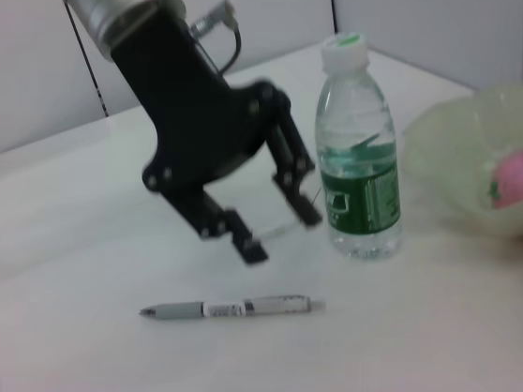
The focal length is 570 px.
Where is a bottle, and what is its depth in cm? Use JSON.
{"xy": [354, 125], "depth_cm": 40.9}
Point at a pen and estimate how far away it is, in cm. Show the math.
Pixel: (291, 303)
Endpoints: (140, 314), (310, 303)
Apparent span = √((310 − 140)² + (314 − 303)²) = 170 px
Actual span ≈ 13.8 cm
Depth = focal length × actual span / apparent span = 570 × 13.8 / 170 = 46.3 cm
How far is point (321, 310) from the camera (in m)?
0.429
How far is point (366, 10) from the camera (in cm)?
84.6
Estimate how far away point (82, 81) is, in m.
0.853
